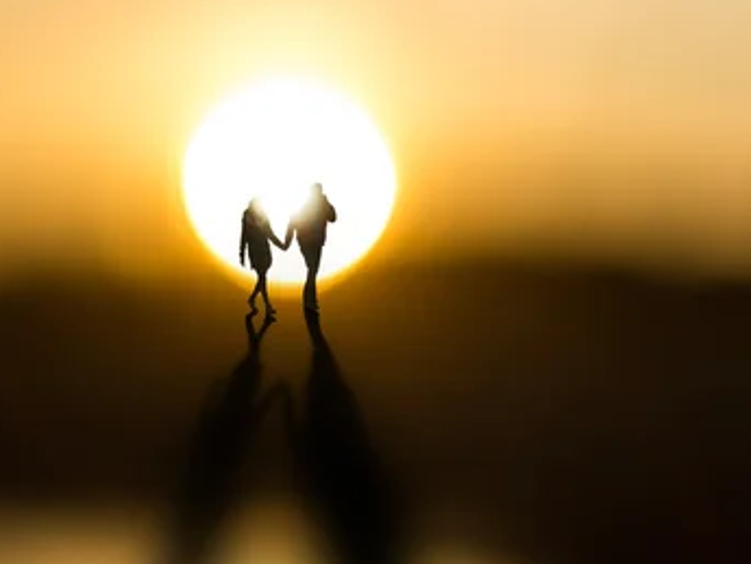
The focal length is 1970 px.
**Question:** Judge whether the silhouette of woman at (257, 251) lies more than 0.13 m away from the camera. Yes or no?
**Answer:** Yes.

